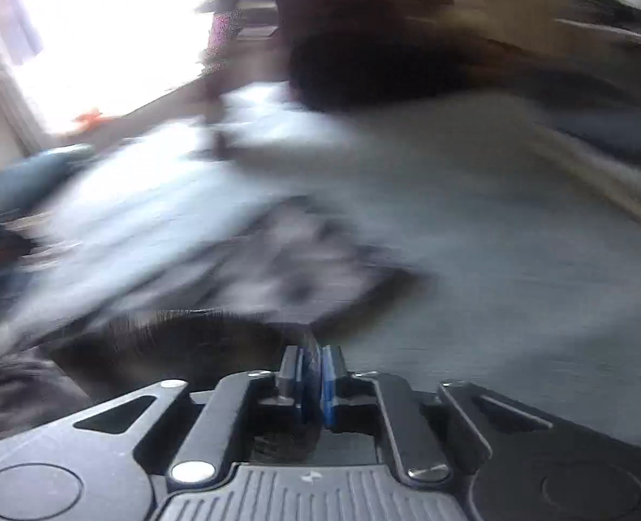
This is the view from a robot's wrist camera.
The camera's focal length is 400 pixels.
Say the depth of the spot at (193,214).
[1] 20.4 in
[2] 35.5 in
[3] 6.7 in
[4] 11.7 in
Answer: 1
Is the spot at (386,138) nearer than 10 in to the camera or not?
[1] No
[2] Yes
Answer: 1
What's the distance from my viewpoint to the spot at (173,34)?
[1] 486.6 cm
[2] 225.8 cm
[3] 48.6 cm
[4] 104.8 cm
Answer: 2
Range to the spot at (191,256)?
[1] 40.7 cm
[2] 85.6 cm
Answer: 1
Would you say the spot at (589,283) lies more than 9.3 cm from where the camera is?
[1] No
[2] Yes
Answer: 2
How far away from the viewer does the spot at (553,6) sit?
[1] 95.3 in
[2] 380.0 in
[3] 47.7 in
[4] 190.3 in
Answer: 3
